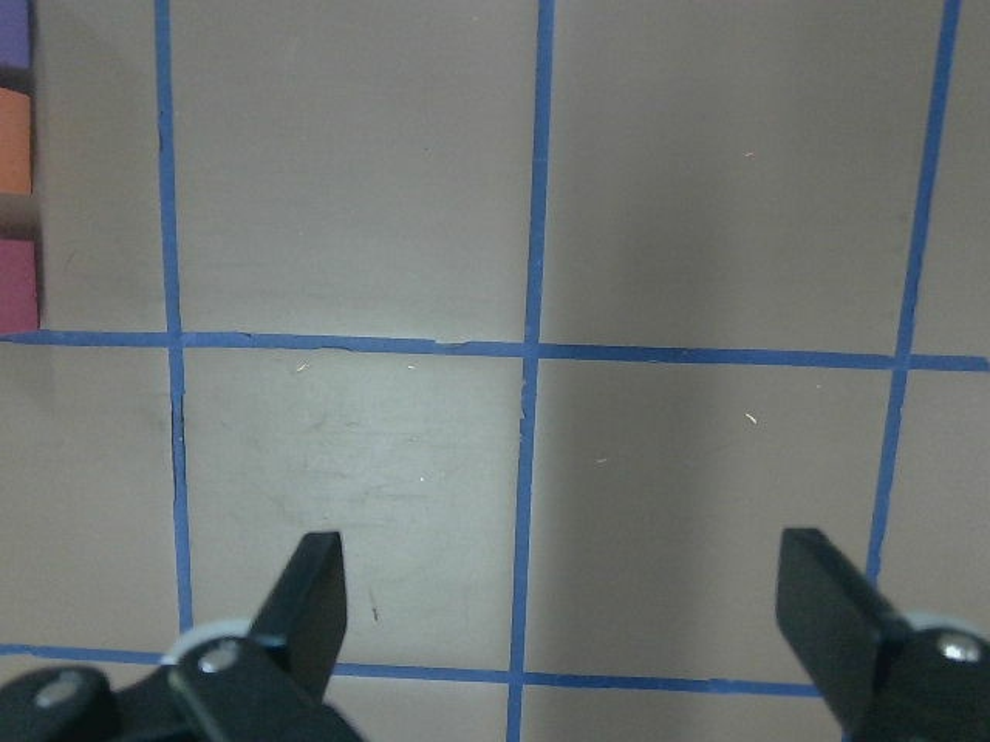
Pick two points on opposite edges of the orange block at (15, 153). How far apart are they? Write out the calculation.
Physical span ≈ 6.2 cm
Endpoints: (15, 91), (15, 192)
Span in the image = 192 - 91 = 101 px
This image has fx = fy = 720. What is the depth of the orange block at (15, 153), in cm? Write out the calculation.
Distance from the camera = focal length * physical span / span in the image = 720 * 6.2 / 101 = 44.2 cm
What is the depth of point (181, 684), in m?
0.093
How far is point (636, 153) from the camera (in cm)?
45.5
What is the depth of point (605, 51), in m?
0.445
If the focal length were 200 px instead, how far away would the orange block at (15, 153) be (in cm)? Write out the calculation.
Distance from the camera = focal length * physical span / span in the image = 200 * 6.2 / 101 = 12.3 cm
